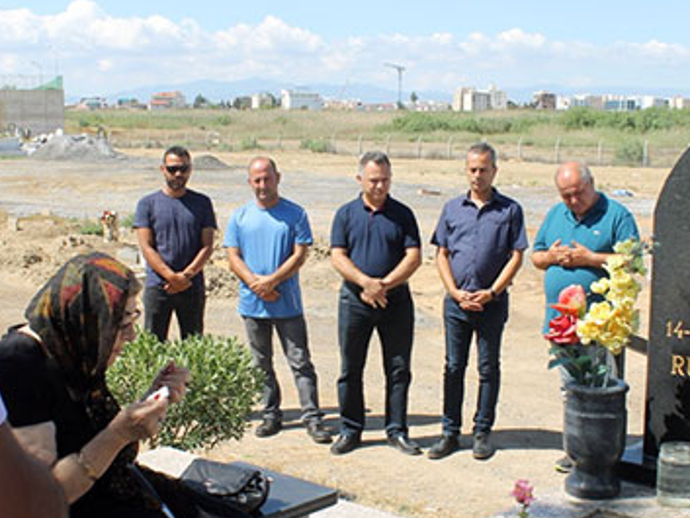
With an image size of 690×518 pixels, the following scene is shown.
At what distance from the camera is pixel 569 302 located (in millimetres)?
4897

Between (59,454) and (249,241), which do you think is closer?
(59,454)

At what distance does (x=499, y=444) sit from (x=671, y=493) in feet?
8.57

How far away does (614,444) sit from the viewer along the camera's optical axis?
4.73m

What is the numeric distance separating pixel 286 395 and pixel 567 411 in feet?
13.6

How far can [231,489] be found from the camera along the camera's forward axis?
3766 millimetres

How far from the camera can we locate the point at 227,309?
12.9 metres

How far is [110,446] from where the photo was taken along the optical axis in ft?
8.40

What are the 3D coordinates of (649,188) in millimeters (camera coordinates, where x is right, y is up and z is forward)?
(8106, 1868, 28560)

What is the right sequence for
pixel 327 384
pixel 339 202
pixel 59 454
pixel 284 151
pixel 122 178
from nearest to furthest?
1. pixel 59 454
2. pixel 327 384
3. pixel 339 202
4. pixel 122 178
5. pixel 284 151

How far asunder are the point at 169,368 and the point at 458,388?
4.26 m

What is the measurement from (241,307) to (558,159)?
3618cm

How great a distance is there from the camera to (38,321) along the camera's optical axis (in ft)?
9.64

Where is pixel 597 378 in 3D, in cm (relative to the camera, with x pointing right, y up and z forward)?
(115, -54, 488)

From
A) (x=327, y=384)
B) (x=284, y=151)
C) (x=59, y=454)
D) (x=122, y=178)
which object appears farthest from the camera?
(x=284, y=151)

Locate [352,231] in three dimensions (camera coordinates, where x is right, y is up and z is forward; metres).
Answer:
(0.05, 0.18, 7.11)

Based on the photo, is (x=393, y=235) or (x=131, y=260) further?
(x=131, y=260)

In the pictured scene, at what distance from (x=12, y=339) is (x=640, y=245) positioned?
3.11 meters

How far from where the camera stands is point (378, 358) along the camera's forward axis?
10.2 meters

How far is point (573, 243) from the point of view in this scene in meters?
6.69

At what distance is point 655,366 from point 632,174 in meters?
29.6

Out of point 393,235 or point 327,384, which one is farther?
point 327,384

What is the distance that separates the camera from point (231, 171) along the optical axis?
36.7 metres
